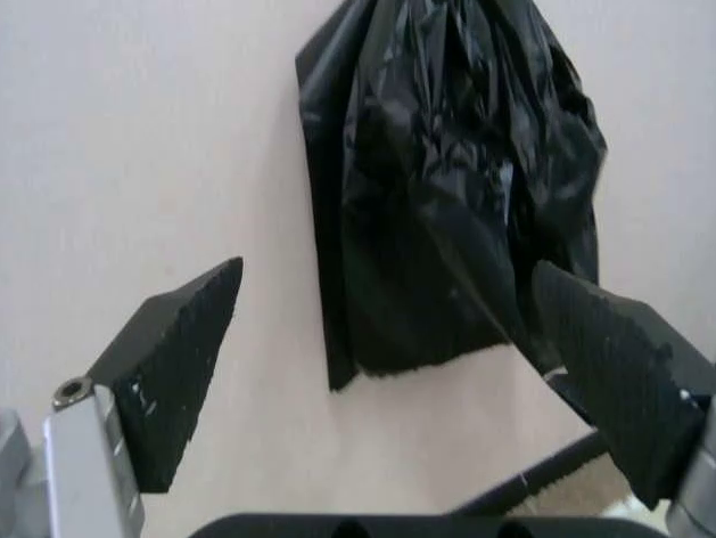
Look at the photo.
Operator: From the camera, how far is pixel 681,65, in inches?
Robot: 23
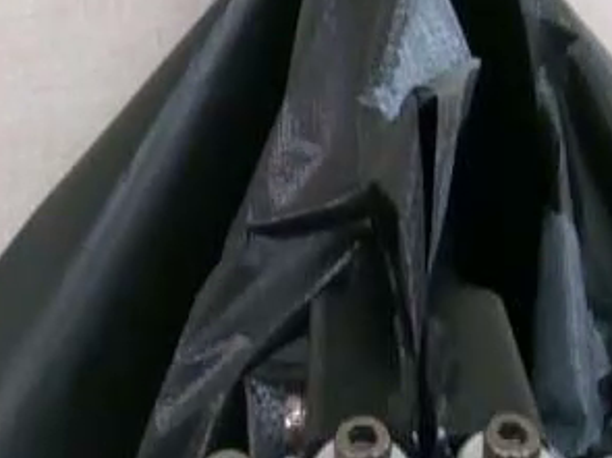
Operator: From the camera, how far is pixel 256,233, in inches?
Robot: 6
